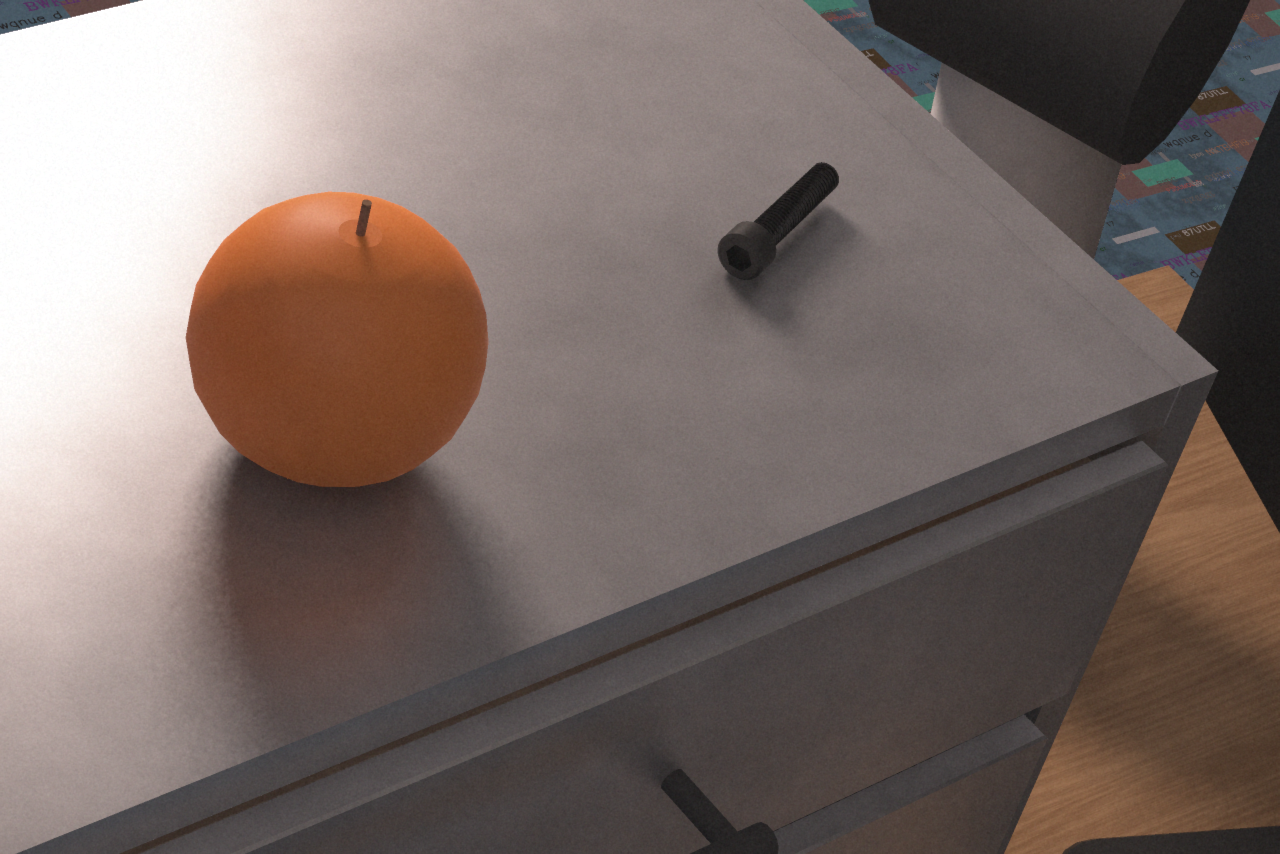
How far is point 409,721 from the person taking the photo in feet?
2.77

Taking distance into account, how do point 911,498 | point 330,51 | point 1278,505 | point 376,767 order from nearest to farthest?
point 376,767, point 911,498, point 330,51, point 1278,505

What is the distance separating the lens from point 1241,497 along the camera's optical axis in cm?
158.6

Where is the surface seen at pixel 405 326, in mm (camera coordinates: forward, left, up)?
(842, 59, 25)

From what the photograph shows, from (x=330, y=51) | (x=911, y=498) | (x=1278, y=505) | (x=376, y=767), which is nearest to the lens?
(x=376, y=767)

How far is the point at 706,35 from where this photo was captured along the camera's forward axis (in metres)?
1.08

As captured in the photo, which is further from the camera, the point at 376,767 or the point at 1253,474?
the point at 1253,474

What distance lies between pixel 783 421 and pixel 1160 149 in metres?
2.60

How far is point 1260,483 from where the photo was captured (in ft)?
4.46

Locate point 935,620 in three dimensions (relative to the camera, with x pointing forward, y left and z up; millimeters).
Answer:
(971, -86, -56)

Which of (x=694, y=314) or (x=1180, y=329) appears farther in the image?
(x=1180, y=329)

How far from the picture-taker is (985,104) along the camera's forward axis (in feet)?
4.11

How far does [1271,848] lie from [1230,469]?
0.834ft

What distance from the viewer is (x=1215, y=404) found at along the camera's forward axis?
1392 mm

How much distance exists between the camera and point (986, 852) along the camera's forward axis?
1113mm

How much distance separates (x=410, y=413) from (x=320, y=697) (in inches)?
3.00

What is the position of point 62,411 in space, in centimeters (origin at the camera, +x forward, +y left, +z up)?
(88.5, 15.3, 0.4)

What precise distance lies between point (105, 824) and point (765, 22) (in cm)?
41.9

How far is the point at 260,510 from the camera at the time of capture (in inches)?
34.41

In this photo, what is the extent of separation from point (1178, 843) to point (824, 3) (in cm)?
224.5

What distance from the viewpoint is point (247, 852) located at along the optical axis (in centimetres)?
81.2

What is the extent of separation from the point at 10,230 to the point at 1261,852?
67.8cm

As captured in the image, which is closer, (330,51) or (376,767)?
(376,767)
